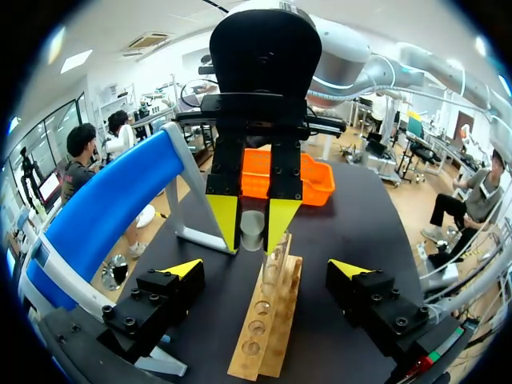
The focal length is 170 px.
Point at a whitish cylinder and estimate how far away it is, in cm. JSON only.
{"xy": [253, 230], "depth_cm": 11.4}
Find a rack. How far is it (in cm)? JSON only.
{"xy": [268, 324], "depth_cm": 17.4}
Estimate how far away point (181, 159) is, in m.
0.22
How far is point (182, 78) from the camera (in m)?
4.35
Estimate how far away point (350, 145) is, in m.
2.89
